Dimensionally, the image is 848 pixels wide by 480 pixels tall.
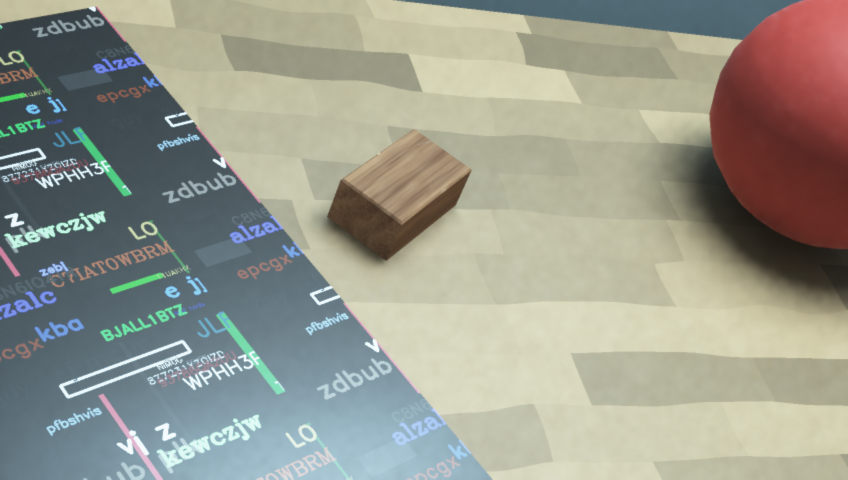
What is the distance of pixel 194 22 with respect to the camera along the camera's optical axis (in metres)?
0.427

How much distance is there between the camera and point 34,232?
0.305 meters

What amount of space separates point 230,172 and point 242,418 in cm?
7.6

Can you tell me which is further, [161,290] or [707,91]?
[707,91]

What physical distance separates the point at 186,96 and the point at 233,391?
0.136 metres

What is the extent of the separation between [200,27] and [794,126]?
183 millimetres

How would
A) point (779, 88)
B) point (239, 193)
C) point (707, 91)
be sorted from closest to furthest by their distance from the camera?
1. point (239, 193)
2. point (779, 88)
3. point (707, 91)

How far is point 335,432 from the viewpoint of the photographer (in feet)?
0.956

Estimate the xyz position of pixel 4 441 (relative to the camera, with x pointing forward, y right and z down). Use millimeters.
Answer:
(264, -81, 39)

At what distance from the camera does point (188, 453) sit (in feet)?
0.905

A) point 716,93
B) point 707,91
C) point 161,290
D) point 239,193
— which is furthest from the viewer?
point 707,91

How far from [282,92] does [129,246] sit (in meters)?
0.118

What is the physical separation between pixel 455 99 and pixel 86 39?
13.0 centimetres

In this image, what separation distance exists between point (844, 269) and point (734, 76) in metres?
0.075

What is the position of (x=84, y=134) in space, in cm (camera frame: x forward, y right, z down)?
(33.2, -8.2, -2.6)

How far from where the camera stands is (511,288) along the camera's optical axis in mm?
386

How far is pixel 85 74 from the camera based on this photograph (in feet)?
1.141

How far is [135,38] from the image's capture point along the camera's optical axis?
16.24 inches

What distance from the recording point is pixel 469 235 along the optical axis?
1.301ft

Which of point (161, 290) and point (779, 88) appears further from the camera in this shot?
point (779, 88)

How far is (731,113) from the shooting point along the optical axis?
1.374ft

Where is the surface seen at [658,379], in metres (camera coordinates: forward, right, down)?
(0.379, 0.065, 0.039)
